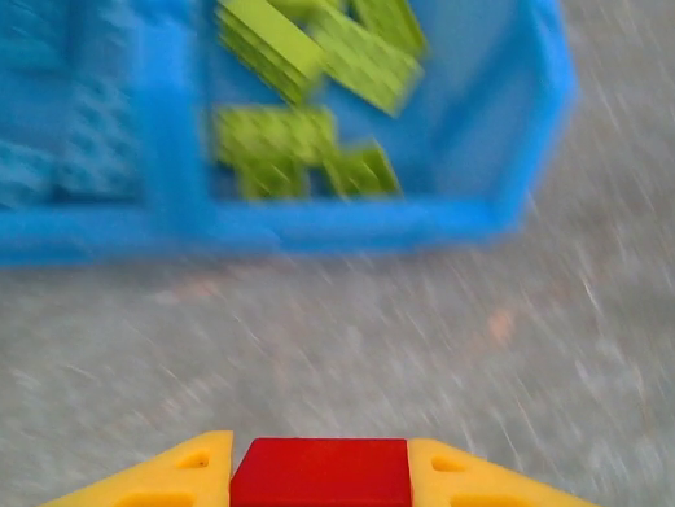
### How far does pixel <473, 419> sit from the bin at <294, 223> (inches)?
5.6 inches

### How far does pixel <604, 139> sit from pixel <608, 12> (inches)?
3.9 inches

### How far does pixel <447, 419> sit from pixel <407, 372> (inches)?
1.3 inches

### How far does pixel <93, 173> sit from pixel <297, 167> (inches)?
4.0 inches

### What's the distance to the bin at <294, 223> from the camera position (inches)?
8.8 inches

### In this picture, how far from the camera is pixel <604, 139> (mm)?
335 millimeters

